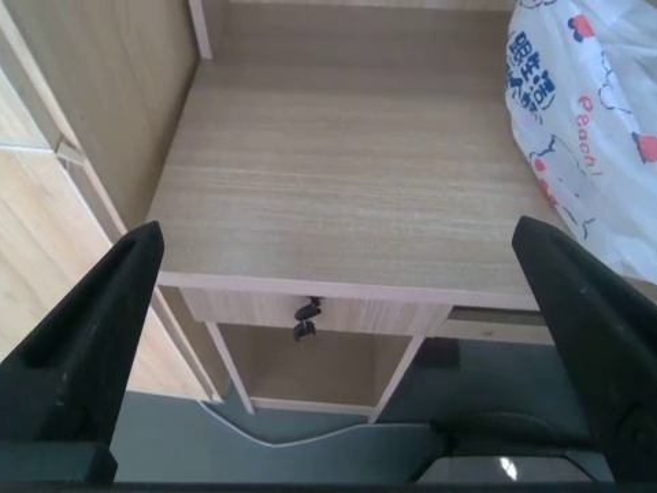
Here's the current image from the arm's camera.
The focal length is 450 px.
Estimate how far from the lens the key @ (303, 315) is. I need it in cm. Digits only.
43.7
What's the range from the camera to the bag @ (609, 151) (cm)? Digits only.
38.5
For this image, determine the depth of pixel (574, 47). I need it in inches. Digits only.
16.1
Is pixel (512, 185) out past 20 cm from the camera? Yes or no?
Yes.
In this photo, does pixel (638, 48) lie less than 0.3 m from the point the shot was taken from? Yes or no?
No.
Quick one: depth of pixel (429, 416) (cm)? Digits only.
101.6
